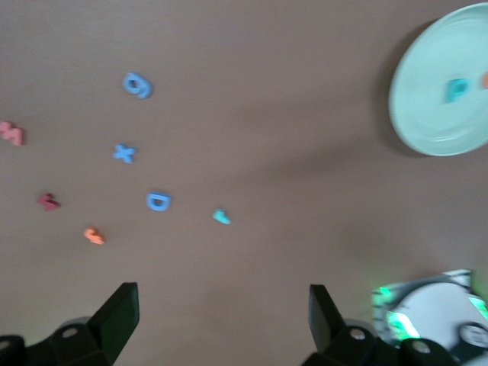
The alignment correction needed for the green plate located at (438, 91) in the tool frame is 289 millimeters to the right and 161 millimeters up.
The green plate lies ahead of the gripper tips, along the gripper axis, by 273 millimeters.
